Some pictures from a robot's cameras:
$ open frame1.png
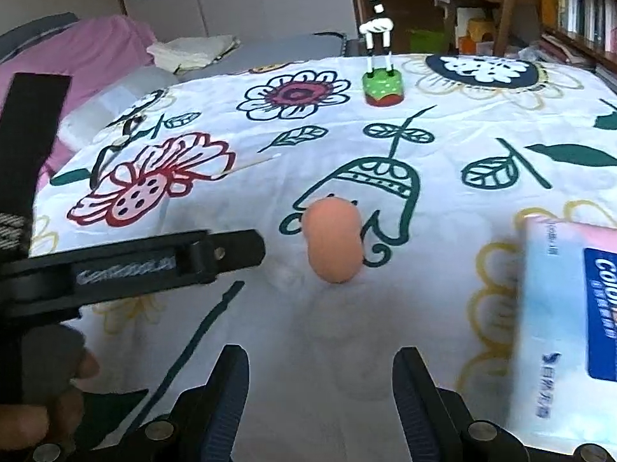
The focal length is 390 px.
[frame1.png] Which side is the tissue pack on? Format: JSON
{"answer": "right"}
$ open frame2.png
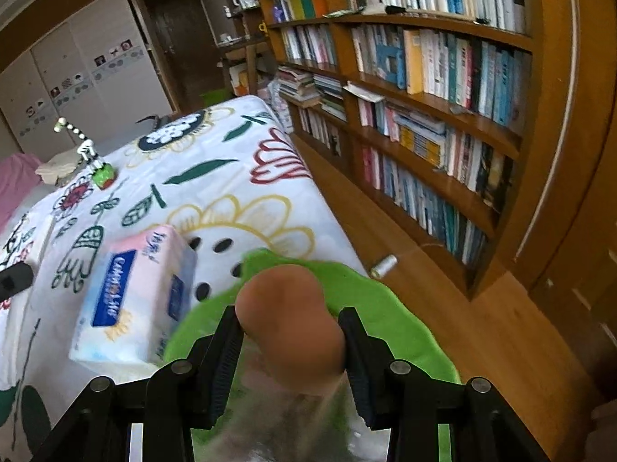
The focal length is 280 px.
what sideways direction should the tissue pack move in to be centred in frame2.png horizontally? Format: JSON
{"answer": "right"}
